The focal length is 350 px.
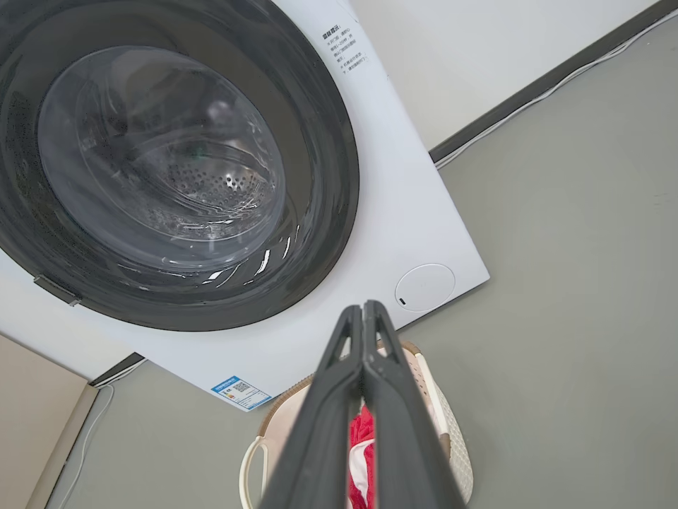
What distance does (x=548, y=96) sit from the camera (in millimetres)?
1007

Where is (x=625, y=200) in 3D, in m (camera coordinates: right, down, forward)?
(0.512, -0.098, 0.598)

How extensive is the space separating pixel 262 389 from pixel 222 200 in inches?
16.47

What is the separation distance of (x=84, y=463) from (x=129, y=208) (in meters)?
1.12

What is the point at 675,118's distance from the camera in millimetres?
653

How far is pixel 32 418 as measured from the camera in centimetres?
124.5

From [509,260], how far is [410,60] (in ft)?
2.09

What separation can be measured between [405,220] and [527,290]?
25.8 cm

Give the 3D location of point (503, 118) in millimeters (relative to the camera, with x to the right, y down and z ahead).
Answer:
(503, -415, 1071)

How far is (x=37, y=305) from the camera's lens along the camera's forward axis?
126.0 centimetres

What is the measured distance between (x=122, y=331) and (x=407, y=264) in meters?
0.52

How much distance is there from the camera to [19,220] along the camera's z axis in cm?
49.1

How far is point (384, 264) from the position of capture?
1.965 feet

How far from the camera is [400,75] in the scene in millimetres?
989

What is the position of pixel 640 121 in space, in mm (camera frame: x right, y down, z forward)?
(633, -282, 705)

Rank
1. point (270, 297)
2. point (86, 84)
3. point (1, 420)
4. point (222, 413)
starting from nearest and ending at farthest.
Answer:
point (86, 84), point (270, 297), point (222, 413), point (1, 420)

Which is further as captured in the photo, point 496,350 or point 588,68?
point 588,68

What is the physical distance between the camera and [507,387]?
496 mm

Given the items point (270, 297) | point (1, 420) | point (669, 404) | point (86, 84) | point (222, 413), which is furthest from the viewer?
point (1, 420)

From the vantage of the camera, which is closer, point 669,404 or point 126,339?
point 669,404

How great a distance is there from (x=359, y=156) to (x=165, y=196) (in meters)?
0.30

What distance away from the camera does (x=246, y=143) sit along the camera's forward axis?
0.52 meters
